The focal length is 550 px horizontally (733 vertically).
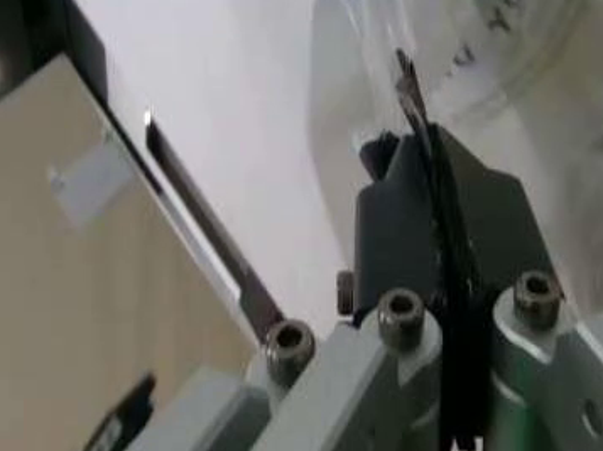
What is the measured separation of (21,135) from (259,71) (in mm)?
2060

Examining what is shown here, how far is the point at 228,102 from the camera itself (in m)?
0.862

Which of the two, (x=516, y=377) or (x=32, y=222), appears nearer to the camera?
(x=516, y=377)

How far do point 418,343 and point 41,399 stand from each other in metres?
2.333

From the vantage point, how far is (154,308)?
2.332 m

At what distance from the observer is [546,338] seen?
89 mm

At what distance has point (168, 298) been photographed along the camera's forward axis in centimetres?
235.3

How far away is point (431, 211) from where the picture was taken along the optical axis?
12.1cm

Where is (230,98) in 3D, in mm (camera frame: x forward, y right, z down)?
(859, -106, -148)

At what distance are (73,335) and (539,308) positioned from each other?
2366mm

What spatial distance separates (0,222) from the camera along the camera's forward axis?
2.355 m

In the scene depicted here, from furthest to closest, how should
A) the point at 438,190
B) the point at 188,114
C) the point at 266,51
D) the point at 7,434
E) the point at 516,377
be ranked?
the point at 7,434 > the point at 188,114 > the point at 266,51 > the point at 438,190 > the point at 516,377

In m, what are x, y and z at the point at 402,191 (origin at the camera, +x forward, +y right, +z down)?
(0.128, 0.024, -0.006)

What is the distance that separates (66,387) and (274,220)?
1.582 m

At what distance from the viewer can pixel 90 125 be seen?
2.543m

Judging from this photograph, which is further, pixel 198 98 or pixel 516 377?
pixel 198 98

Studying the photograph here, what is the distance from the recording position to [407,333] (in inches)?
3.60

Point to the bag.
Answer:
[597, 5]
